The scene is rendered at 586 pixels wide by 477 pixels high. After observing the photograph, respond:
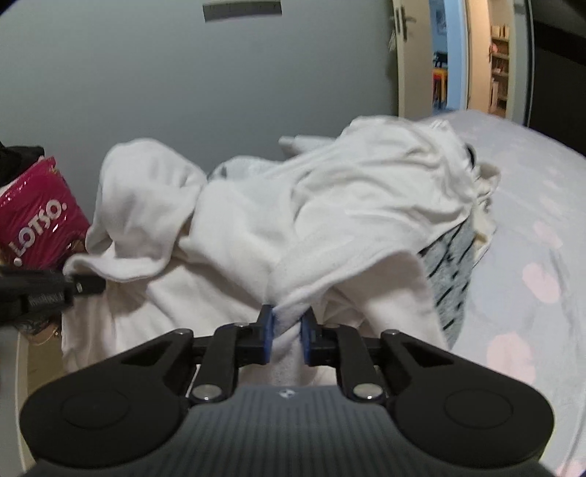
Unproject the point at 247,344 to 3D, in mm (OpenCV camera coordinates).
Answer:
(-14, 33, 89)

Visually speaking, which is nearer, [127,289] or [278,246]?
[278,246]

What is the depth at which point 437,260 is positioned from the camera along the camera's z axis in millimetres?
259

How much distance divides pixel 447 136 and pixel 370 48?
5.408ft

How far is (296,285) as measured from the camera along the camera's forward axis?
0.468 ft

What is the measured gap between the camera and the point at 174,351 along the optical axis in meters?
0.074

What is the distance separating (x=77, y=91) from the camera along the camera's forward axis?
0.736m

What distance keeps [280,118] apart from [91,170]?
1.000 m

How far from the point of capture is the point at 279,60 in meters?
1.185

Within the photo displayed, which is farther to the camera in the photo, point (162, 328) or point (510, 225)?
point (510, 225)

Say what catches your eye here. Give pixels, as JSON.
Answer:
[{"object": "bed", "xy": [531, 228]}]

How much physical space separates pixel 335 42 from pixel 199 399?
5.820 ft

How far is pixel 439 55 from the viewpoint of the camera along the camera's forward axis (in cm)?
255.2

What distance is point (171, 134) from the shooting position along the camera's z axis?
1.103 m

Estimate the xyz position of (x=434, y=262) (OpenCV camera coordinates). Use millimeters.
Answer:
(153, 15, 257)

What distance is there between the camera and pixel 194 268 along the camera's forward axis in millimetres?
211

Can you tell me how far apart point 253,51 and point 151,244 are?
1.305 meters

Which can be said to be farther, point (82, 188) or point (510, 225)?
point (82, 188)
